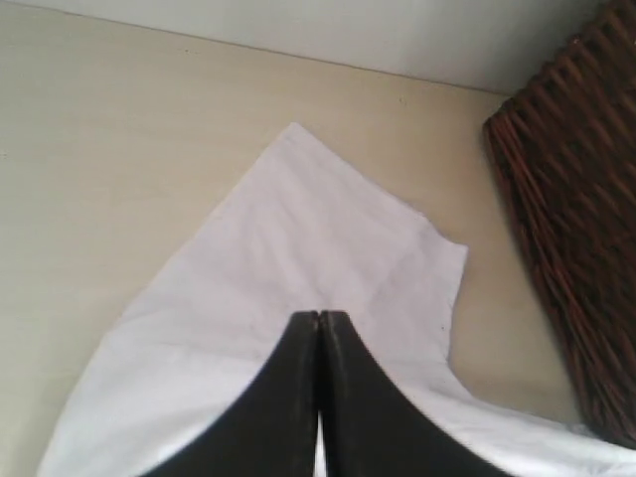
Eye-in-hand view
Can you see whether pixel (x=281, y=392) or the sleeve at (x=328, y=239) is farther from the camera?
Looks like the sleeve at (x=328, y=239).
What distance separates pixel (x=256, y=208) from the camera?
34.9 centimetres or so.
Distance between the sleeve at (x=328, y=239) and pixel (x=436, y=402) please
Around 13.0 centimetres, point to point.
Work out how far pixel (x=256, y=208) is from pixel (x=314, y=50).
Straight line: 16.5 centimetres.
Pixel (x=596, y=360) is how far from the camera?
I'd estimate 32.5 centimetres.
distance from camera to pixel (x=591, y=388)?
Around 33.1 centimetres.
